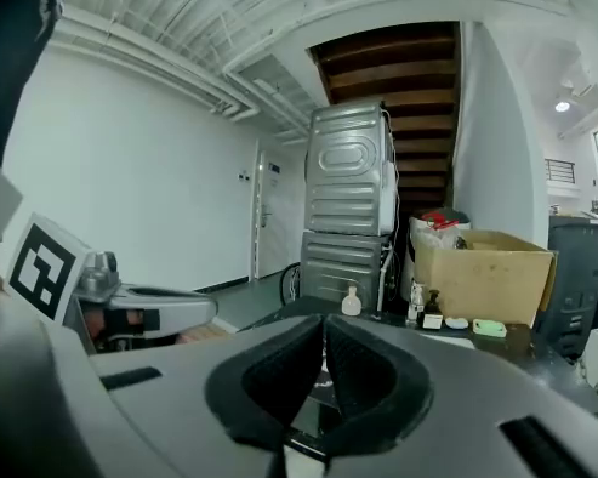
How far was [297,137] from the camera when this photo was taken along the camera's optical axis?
9.385 ft

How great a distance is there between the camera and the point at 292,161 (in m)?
3.231

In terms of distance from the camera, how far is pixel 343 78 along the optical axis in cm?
133.8

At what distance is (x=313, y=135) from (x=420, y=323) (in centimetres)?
118.9

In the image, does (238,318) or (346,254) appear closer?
(346,254)

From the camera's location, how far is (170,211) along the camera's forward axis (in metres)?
1.773

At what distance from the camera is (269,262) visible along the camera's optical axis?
9.976 feet

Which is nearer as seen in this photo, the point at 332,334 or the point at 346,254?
the point at 332,334

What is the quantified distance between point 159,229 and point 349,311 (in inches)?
77.37

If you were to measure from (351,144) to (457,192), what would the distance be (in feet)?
6.207

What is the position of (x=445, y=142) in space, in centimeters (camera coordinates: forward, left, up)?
(142.8, -155.3, 102.7)

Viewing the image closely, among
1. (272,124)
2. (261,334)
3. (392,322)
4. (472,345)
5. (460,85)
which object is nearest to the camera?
(261,334)

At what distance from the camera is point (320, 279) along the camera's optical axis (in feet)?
3.717

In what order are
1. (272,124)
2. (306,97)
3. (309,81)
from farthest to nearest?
(272,124), (306,97), (309,81)

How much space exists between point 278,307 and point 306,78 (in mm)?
2455

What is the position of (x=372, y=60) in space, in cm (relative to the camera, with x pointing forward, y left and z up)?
(110.0, -60.3, 157.6)

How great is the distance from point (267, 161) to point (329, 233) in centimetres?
214.9

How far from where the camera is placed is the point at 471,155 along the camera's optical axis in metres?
1.216

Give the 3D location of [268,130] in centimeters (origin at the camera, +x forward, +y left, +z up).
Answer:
(266.0, 52.5, 172.5)

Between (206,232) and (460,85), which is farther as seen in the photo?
(206,232)

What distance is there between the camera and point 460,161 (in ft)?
5.161

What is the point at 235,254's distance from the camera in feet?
8.275

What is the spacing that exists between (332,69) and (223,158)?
1640mm
